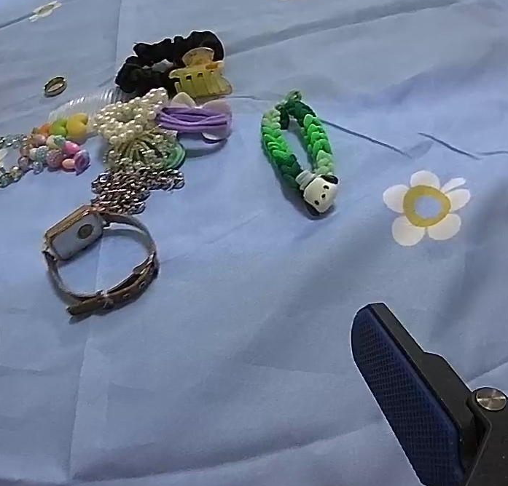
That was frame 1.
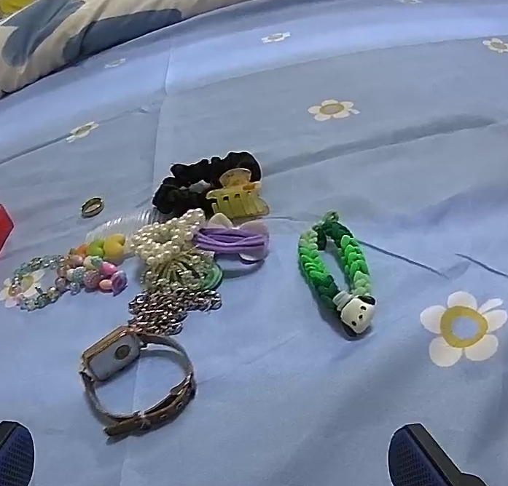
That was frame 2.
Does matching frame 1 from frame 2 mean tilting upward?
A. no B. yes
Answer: A.
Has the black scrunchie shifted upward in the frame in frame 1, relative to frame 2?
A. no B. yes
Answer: B.
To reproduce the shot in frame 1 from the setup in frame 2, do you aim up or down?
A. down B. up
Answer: A.
